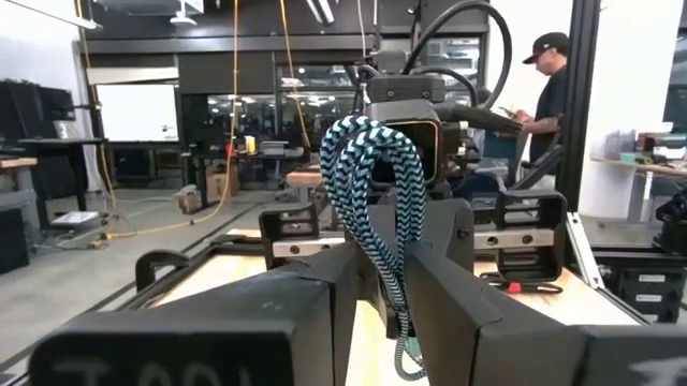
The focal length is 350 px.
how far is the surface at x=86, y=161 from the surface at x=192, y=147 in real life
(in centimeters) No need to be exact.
105 centimeters.
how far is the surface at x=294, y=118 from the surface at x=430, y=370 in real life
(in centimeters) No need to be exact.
419 centimeters.
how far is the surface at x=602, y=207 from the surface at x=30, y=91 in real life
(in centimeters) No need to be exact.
572 centimeters.
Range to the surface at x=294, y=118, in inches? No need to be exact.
162 inches.
